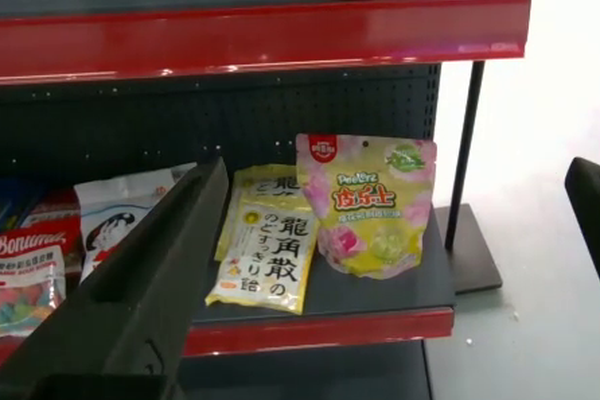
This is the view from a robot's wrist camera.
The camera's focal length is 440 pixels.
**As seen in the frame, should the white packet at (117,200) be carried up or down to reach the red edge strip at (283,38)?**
up

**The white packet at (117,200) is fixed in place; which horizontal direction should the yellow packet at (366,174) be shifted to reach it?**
left

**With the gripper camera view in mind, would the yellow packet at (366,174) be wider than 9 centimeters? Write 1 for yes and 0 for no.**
1

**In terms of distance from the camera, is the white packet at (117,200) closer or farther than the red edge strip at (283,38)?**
farther

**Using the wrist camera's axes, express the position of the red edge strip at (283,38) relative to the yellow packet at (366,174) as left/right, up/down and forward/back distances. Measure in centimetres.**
left 5.6 centimeters; up 7.6 centimeters; back 26.4 centimeters

